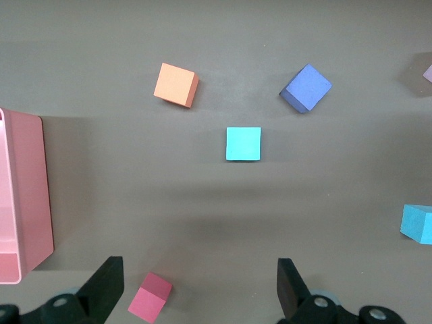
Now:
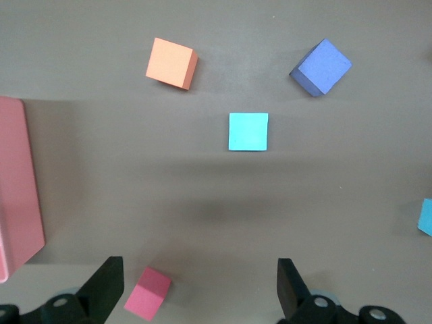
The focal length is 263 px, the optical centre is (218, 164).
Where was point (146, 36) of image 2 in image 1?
[154, 61]
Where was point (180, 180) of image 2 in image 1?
[182, 189]
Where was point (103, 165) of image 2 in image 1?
[111, 176]
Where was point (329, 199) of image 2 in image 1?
[318, 206]
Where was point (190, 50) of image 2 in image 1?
[192, 73]
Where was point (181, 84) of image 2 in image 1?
[184, 103]
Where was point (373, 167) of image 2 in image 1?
[357, 176]
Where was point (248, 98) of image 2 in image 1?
[243, 115]
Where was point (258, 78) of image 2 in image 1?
[251, 97]
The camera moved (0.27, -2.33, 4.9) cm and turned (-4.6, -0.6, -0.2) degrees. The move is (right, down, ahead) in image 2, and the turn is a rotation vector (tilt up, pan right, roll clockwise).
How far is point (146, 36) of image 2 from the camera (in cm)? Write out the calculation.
Match in image 1: (154, 61)
Lens distortion: small
Corrected for the turn = (154, 61) rotated by (4.6, 0.6, 0.2) degrees = (155, 36)
Disparity in x = 155 − 146 = 9 px, too small to triangulate
Depth by eye ≈ 45.0 cm
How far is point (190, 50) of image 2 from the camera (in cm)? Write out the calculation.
Match in image 1: (192, 73)
Lens distortion: small
Corrected for the turn = (192, 73) rotated by (4.6, 0.6, 0.2) degrees = (194, 49)
Disparity in x = 194 − 190 = 4 px, too small to triangulate
Depth by eye ≈ 39.3 cm
